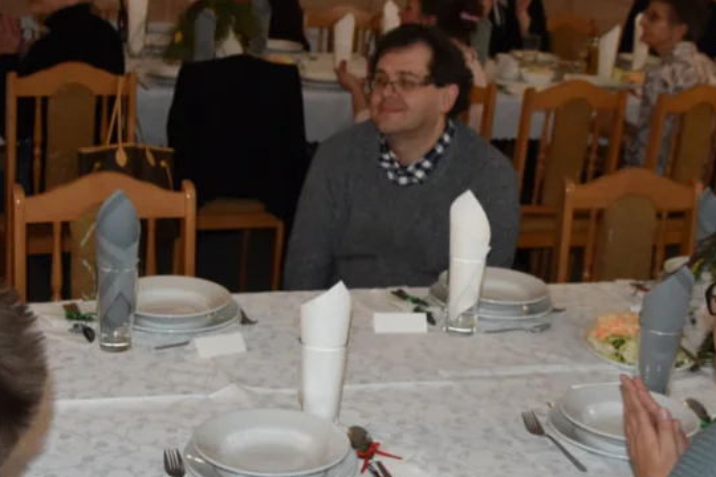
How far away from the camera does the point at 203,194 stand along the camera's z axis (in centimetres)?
443

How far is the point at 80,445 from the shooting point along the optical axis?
6.74 ft

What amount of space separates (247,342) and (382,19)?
145 inches

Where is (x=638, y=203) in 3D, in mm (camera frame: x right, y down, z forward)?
(712, -89, 3280)

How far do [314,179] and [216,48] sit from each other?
71.6 inches

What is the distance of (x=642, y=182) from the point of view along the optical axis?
326cm

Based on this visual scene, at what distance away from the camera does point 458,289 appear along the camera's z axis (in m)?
2.63

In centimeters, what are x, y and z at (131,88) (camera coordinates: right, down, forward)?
(-73, -49, 425)

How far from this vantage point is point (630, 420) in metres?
2.03

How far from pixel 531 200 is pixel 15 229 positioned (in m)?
2.56

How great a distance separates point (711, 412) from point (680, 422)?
118mm

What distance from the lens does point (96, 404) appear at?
2.21 metres

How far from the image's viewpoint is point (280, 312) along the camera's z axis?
2701mm

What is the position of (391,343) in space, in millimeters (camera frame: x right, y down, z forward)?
(67, 208, 2576)

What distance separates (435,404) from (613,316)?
0.56 m

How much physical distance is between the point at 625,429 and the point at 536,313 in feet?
2.19

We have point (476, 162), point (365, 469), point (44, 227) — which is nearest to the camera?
point (365, 469)

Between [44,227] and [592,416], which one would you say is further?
[44,227]

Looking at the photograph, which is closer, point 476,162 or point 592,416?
point 592,416

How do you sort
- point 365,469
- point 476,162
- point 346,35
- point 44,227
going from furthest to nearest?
1. point 346,35
2. point 44,227
3. point 476,162
4. point 365,469

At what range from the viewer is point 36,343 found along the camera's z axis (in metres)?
1.40

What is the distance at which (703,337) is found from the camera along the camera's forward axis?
2583mm
